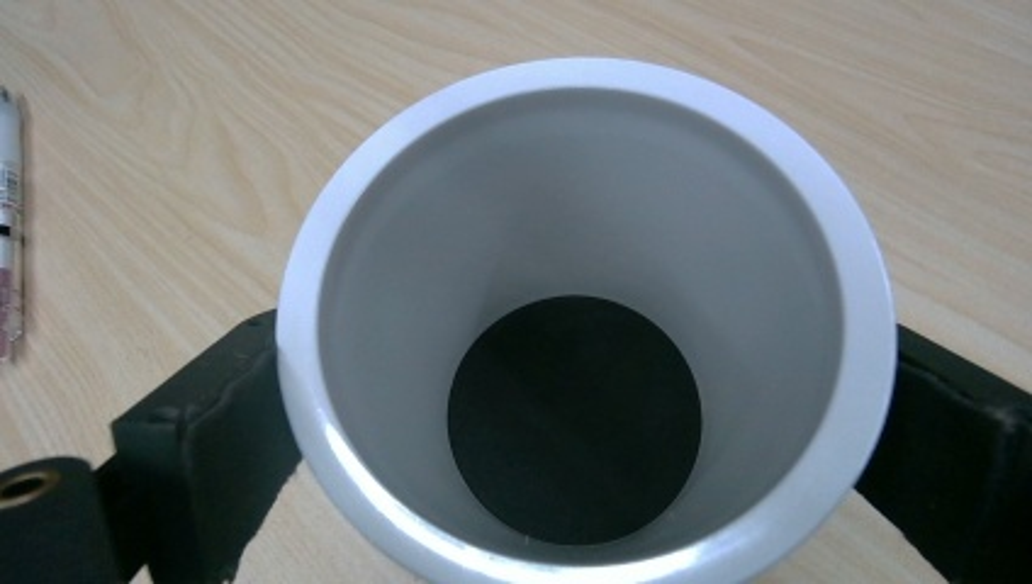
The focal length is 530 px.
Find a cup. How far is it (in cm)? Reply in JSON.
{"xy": [590, 176], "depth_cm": 9.6}
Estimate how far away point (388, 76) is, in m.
0.23
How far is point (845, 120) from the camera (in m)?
0.20
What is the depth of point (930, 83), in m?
0.20
